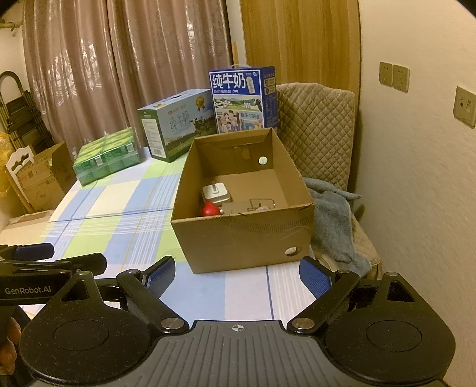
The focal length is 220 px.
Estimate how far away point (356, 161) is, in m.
0.96
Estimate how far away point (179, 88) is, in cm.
142.7
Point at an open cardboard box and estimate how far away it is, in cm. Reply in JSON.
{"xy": [244, 238], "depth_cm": 33.0}
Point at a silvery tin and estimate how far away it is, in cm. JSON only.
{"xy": [216, 193], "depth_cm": 51.6}
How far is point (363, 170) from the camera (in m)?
0.91
